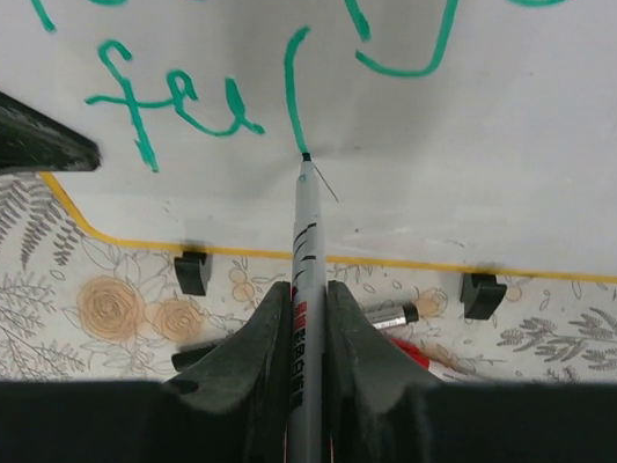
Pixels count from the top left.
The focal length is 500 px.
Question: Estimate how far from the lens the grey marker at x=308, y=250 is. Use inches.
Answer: 6.0 in

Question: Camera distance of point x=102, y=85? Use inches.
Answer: 6.4 in

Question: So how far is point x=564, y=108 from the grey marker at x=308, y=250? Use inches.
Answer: 3.6 in

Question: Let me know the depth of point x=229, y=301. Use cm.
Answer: 28.8 cm

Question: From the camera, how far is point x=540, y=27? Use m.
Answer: 0.130 m

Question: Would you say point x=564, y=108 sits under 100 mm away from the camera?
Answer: no

